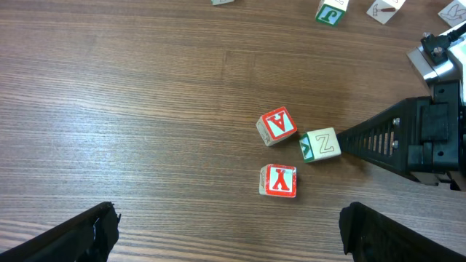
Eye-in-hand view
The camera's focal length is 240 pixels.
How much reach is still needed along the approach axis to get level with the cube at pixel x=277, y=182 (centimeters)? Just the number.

11.2

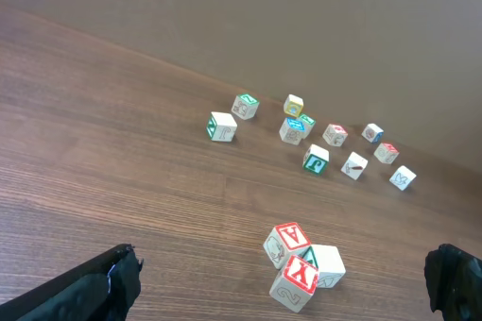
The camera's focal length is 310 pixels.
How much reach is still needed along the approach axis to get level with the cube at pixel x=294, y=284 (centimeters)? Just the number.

10.9

